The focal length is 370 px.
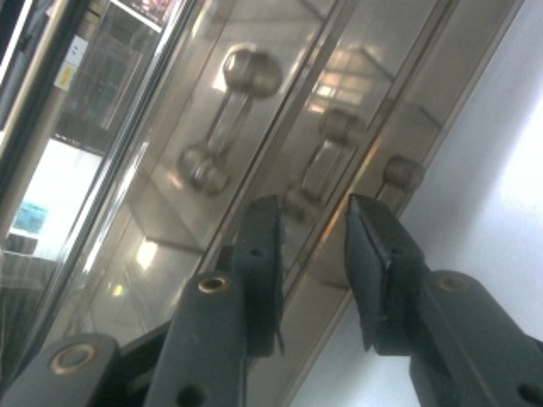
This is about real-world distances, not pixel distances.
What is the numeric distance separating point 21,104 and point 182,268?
123.2 centimetres

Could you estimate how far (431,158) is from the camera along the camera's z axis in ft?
0.450

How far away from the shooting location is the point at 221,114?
0.088 m

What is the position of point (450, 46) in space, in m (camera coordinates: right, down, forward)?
(0.059, -0.052, 0.121)

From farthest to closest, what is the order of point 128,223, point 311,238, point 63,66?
point 63,66
point 311,238
point 128,223

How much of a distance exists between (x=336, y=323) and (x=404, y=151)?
0.072 meters

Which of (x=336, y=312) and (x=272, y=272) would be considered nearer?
(x=272, y=272)

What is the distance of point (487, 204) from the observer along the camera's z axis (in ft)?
0.394

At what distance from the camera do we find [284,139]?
0.102 m

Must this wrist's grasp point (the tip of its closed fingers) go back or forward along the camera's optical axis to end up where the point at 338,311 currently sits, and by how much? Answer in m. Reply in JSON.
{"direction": "forward", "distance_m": 0.033}

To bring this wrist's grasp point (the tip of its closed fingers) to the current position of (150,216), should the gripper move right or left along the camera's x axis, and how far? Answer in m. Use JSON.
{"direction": "left", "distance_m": 0.041}

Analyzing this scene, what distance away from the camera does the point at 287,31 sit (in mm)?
90

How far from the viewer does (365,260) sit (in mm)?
79

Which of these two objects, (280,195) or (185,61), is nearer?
(185,61)

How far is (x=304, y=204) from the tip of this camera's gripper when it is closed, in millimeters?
7

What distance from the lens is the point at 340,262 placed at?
13.4 cm

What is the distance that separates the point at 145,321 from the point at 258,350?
1.44 inches

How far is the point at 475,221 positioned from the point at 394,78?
0.054 metres

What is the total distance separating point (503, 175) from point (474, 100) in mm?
32

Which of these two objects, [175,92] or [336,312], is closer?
[175,92]

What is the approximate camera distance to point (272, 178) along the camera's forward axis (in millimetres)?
100

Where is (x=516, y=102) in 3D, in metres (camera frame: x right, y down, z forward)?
(0.083, -0.034, 0.123)

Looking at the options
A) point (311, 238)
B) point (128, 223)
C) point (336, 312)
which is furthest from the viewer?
point (336, 312)

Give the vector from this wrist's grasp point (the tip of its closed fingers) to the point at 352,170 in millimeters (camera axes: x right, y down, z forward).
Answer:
(15, -18, 5)

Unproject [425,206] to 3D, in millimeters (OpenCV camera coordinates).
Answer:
(57, 1, 136)

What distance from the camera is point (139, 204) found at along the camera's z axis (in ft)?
0.292

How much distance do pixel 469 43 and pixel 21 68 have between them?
165.8cm
